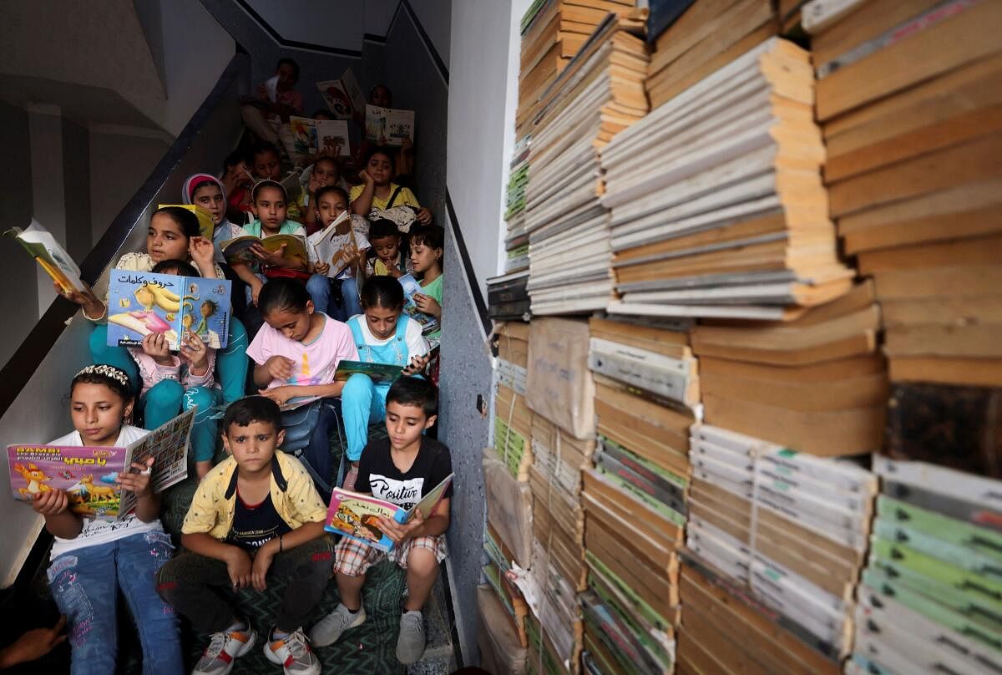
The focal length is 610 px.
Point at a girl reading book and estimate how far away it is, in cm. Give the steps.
Location: (377, 347)
Endpoints: (346, 488), (397, 281)
Span in the image = √((397 − 346)² + (488 − 281)²) = 213 px
Physical span ≈ 68.2 cm
Depth = focal length × physical span ÷ span in the image = 610 × 68.2 ÷ 213 = 195.3 cm
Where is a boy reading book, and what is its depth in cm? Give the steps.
Location: (411, 540)
Endpoints: (397, 658), (421, 379)
Span in the image = √((421 − 397)² + (658 − 379)²) = 280 px
Physical span ≈ 74.9 cm
Depth = focal length × physical span ÷ span in the image = 610 × 74.9 ÷ 280 = 163.2 cm
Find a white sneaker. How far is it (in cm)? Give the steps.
Location: (225, 651)
Endpoints: (191, 674), (252, 631)
Span in the image = √((252 − 191)² + (674 − 631)²) = 75 px
Physical span ≈ 18.3 cm
Depth = focal length × physical span ÷ span in the image = 610 × 18.3 ÷ 75 = 148.8 cm
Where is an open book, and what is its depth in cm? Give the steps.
Location: (101, 469)
Endpoints: (11, 484), (185, 455)
Span in the image = √((185 − 11)² + (484 − 455)²) = 176 px
Physical span ≈ 42.4 cm
Depth = focal length × physical span ÷ span in the image = 610 × 42.4 ÷ 176 = 147.0 cm
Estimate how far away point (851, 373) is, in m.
0.601
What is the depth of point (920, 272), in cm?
55.4
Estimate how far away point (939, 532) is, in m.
0.542
